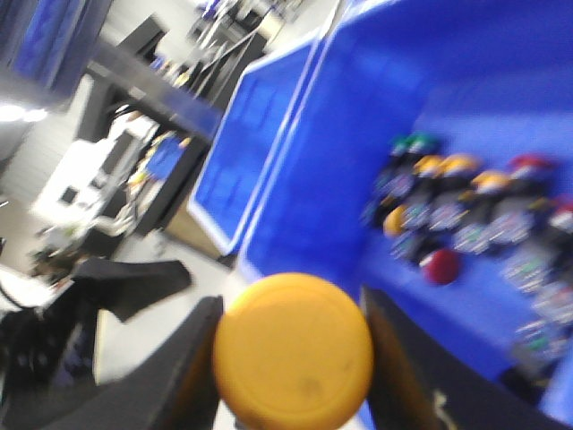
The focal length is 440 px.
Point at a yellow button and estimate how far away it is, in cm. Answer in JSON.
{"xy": [293, 358], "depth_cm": 9.8}
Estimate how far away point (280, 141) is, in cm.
59.0
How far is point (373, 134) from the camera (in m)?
0.583
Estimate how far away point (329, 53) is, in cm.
54.5
